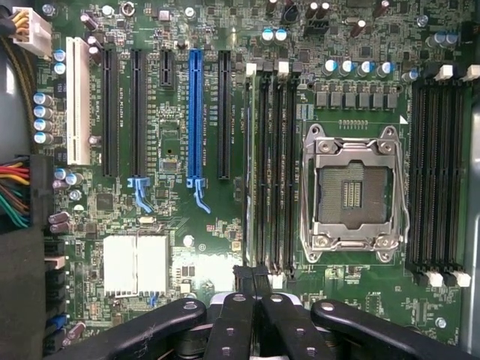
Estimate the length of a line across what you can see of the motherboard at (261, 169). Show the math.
Real size ~ 31.1 cm
Opposite edges: (55, 167), (467, 172)
Size in pixels = sqrt((467 - 55)**2 + (172 - 167)**2) = 412 px
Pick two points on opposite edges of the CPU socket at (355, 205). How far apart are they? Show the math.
Real size ~ 8.4 cm
Opposite edges: (355, 138), (355, 250)
Size in pixels = 250 - 138 = 112 px
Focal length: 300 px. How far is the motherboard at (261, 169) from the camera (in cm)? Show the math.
Depth = focal length * real size / size in pixels = 300 * 31.1 / 412 = 22.6 cm
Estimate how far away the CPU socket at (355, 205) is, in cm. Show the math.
Depth = focal length * real size / size in pixels = 300 * 8.4 / 112 = 22.5 cm
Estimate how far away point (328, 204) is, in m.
0.221
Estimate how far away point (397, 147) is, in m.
0.220
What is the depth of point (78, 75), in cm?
20.1
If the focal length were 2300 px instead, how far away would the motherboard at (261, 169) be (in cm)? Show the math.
Depth = focal length * real size / size in pixels = 2300 * 31.1 / 412 = 173.6 cm
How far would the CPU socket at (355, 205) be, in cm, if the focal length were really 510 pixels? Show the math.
Depth = focal length * real size / size in pixels = 510 * 8.4 / 112 = 38.2 cm
